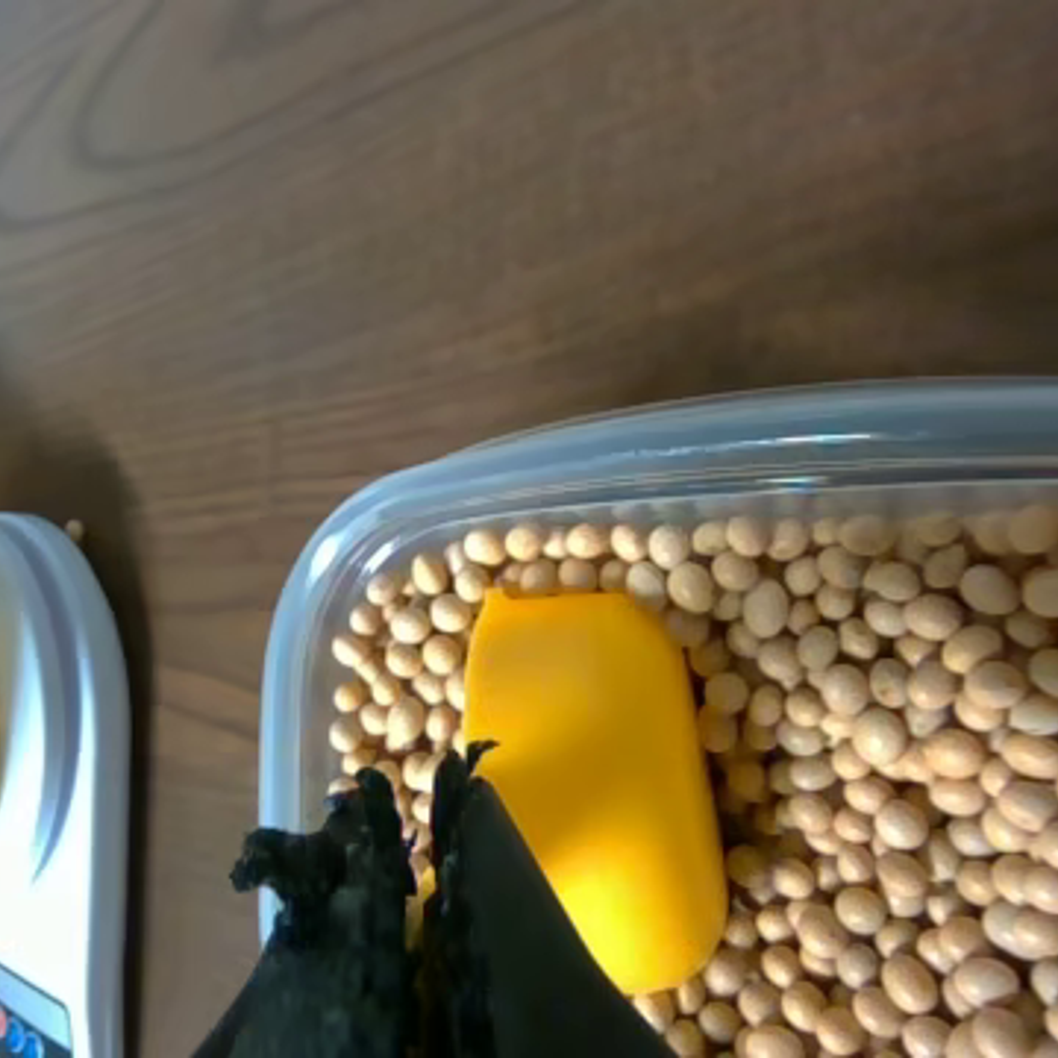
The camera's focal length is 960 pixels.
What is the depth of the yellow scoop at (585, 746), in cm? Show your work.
Real span ≈ 5.8 cm
Edges: (555, 597), (636, 991)
Span in pixels = √((636 - 555)² + (991 - 597)²) = 402 px
Distance = focal length · real span / span in pixels = 960 · 5.8 / 402 = 13.9 cm
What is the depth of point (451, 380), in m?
0.247
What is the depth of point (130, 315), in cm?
35.3
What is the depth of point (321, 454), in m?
0.277
